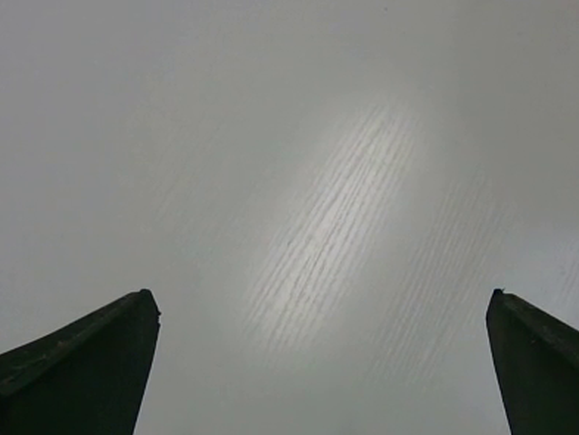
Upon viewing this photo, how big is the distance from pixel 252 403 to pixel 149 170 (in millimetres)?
181

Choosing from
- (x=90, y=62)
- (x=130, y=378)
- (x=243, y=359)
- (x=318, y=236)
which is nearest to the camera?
(x=130, y=378)

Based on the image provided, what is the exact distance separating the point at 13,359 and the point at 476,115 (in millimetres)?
419

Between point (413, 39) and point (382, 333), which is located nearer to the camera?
point (382, 333)

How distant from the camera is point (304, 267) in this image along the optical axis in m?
0.414

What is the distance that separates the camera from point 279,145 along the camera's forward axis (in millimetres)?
442

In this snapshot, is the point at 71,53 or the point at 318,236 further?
the point at 71,53

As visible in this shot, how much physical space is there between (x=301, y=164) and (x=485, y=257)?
0.509 feet

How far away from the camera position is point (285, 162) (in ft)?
1.435

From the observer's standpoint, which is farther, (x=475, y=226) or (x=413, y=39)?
(x=413, y=39)

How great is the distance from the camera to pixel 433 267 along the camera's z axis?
1.371 ft

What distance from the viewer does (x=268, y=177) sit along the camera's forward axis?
0.434 meters

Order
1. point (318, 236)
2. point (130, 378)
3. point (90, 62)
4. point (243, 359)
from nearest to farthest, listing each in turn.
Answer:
1. point (130, 378)
2. point (243, 359)
3. point (318, 236)
4. point (90, 62)

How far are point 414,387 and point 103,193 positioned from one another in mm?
258

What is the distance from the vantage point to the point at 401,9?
48.3 cm

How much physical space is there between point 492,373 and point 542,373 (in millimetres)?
317

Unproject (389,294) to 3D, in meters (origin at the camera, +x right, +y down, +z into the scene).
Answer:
(0.072, 0.055, 0.411)

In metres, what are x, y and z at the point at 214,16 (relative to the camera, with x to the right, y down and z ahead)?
(-0.059, -0.160, 0.473)

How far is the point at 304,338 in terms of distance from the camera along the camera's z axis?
39.9 centimetres

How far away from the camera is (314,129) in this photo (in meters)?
0.447

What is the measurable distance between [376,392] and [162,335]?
151mm

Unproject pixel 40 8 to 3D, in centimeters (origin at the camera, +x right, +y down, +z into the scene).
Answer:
(-19.1, -16.1, 46.8)

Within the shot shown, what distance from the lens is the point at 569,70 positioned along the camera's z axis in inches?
18.65
